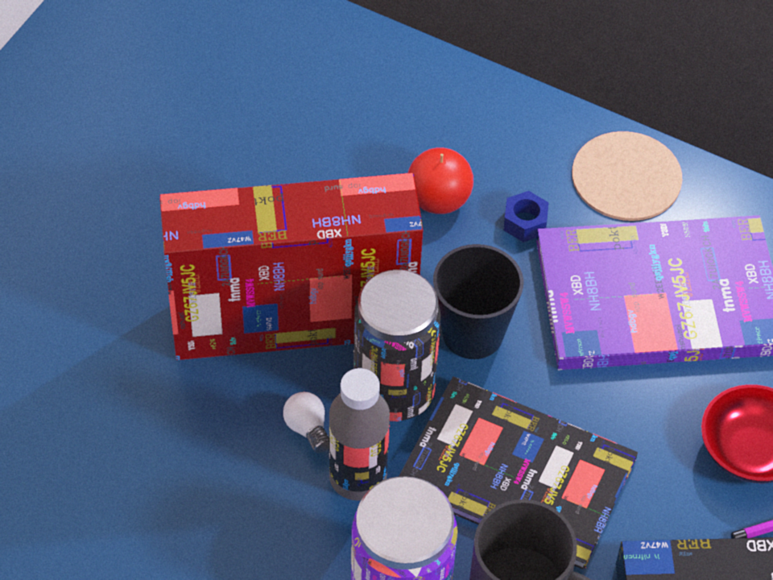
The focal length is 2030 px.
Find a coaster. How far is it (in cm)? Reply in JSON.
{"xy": [626, 176], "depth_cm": 189.4}
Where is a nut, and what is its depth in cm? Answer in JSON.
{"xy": [529, 206], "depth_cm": 186.3}
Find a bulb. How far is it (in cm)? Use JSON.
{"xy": [307, 419], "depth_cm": 170.5}
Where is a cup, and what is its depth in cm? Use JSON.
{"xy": [477, 293], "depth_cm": 179.0}
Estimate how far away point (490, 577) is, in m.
1.570
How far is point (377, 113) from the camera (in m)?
1.935
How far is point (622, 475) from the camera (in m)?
1.702
